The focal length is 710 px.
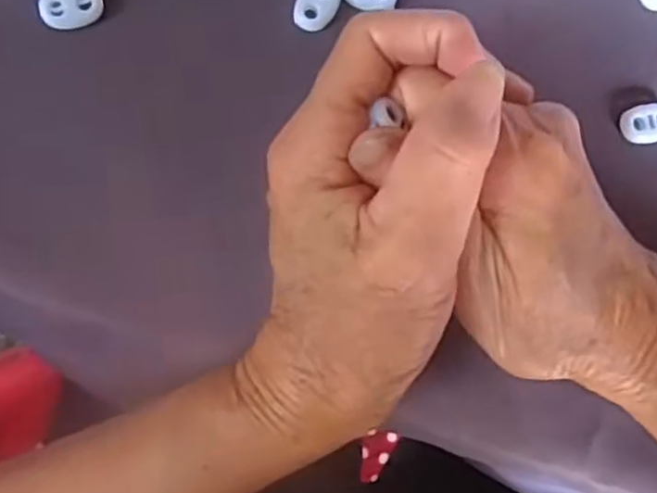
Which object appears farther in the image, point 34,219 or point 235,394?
point 34,219

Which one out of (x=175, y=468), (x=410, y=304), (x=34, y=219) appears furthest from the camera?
(x=34, y=219)

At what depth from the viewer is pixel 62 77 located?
0.262 m

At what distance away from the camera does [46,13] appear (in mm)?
259

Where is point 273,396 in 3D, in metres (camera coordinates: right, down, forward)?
(-0.015, 0.042, 0.206)

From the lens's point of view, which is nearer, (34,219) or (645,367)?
(645,367)

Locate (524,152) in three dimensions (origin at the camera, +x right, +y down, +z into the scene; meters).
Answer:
(0.053, -0.026, 0.191)

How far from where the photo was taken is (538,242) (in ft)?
0.633

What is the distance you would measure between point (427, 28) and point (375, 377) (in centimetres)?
9.7

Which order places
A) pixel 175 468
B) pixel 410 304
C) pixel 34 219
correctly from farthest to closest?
1. pixel 34 219
2. pixel 175 468
3. pixel 410 304

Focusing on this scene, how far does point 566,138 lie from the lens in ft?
0.667

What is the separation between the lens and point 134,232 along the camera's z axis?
0.890 feet

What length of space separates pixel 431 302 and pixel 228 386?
67 mm

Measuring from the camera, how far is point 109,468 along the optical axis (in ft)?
0.706

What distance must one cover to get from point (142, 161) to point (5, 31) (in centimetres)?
6.9

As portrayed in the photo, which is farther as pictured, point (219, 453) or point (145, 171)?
point (145, 171)

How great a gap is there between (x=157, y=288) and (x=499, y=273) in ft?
0.448

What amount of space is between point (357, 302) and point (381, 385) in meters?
0.027

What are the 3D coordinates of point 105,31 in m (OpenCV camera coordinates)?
(-0.084, -0.082, 0.265)

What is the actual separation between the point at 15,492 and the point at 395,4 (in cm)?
21.4

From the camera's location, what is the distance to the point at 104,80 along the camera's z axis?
0.265 m

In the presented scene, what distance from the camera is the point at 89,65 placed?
0.868 feet

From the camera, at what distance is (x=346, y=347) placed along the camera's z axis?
19.3 centimetres
